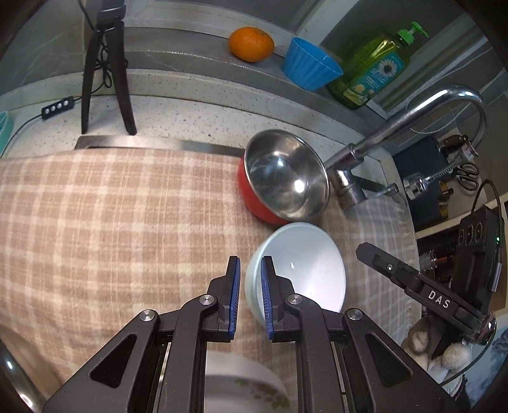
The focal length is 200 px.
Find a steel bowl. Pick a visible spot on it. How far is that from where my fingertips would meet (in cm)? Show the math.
Where the fingertips would meet: pixel (250, 262), depth ≈ 13.1 cm
Steel bowl: pixel (286, 175), depth ≈ 24.2 cm
Ahead = object depth − fingertip depth = 24.2 − 13.1 = 11.1 cm
Right of the fingertips ≈ 4.6 cm
Down from the fingertips ≈ -8.0 cm
Straight-line distance = √(ahead² + right² + down²) = √(11.1² + 4.6² + (-8.0)²) = 14.4 cm
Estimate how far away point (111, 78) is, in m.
0.20
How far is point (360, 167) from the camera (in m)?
0.44
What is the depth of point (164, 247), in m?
0.18
